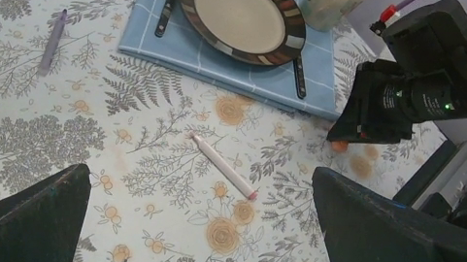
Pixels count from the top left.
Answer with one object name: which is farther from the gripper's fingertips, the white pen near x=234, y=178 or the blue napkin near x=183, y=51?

blue napkin

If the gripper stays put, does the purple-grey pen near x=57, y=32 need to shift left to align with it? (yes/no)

no

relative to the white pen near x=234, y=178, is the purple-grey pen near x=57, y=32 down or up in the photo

up

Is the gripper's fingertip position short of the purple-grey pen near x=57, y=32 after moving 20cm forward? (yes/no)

yes

